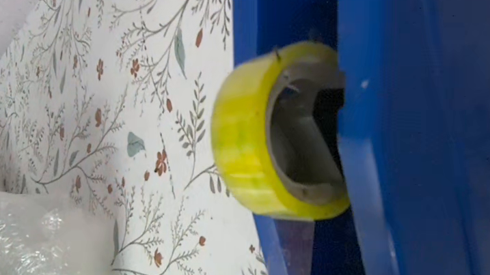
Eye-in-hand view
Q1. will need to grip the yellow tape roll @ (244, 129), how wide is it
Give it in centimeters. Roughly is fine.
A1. approximately 3 centimetres

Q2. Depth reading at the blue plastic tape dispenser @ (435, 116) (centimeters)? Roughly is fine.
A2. approximately 10 centimetres

